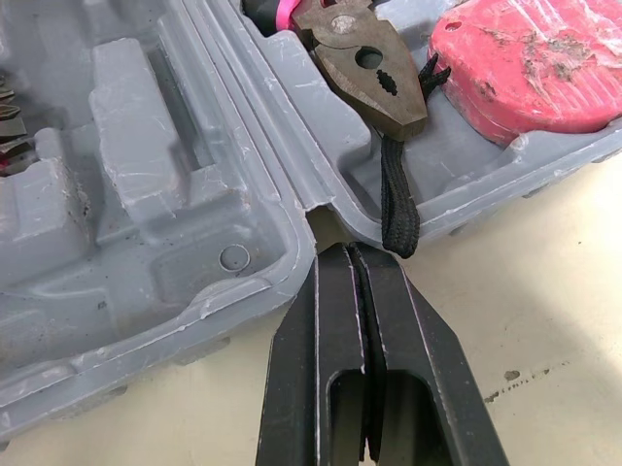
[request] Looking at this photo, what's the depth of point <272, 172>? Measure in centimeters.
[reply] 9.8 cm.
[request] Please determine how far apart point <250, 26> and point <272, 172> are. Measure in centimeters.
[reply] 5.7 cm.
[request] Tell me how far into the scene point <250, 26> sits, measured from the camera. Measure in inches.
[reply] 4.8 in.
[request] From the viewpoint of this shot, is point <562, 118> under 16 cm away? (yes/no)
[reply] Yes.
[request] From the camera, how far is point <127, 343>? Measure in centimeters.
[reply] 7.9 cm.
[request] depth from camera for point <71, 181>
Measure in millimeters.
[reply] 115 mm.
